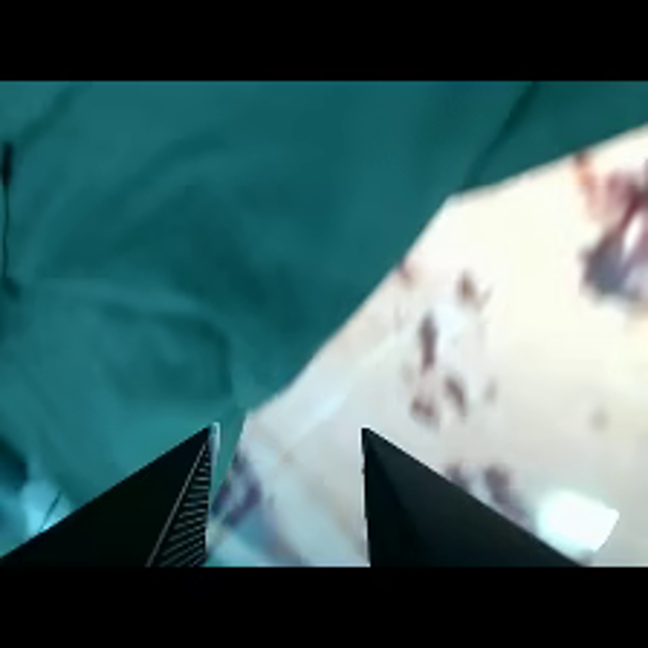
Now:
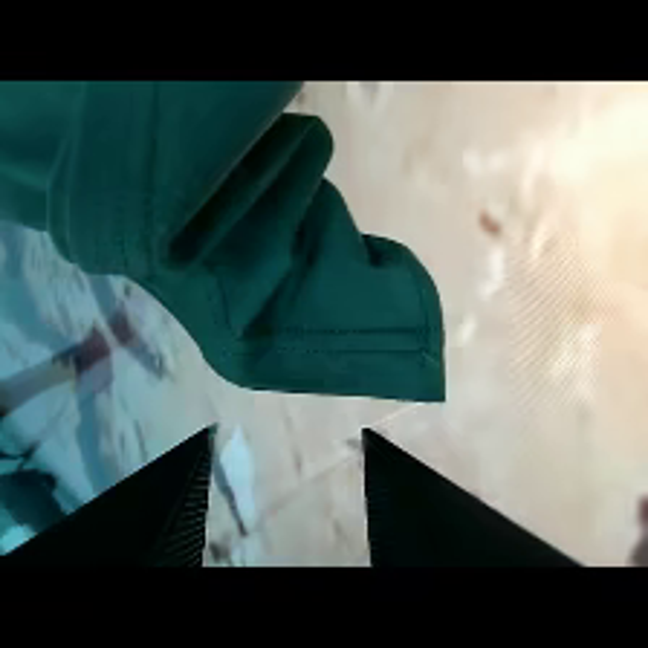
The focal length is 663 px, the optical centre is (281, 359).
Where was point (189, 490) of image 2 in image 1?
on the gripper
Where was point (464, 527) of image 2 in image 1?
on the gripper
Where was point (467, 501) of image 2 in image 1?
on the gripper
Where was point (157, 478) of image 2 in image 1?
on the gripper
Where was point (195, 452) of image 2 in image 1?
on the gripper
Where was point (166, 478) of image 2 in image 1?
on the gripper
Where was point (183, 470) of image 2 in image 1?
on the gripper
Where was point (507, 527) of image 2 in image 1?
on the gripper
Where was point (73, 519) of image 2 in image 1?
on the gripper
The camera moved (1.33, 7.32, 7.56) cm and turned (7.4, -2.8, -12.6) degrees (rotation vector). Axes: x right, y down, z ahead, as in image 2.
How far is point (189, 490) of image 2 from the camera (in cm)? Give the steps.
Same point in image 1: it moves with the camera, so can't triangulate
Depth ≈ 16.6 cm
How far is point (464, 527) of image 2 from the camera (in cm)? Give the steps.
Same point in image 1: it moves with the camera, so can't triangulate
Depth ≈ 13.4 cm
